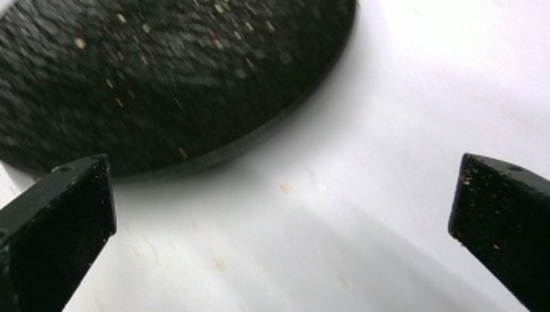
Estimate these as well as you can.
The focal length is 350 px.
Prompt: What distance separates the spot at x=291, y=88 from the camera?
Response: 14.8 cm.

Prompt: Let me know the depth of the plate at x=165, y=50.
Response: 18.6 cm.

Prompt: what is distance of the spot at x=280, y=227 to the camera
Response: 13.9 cm.

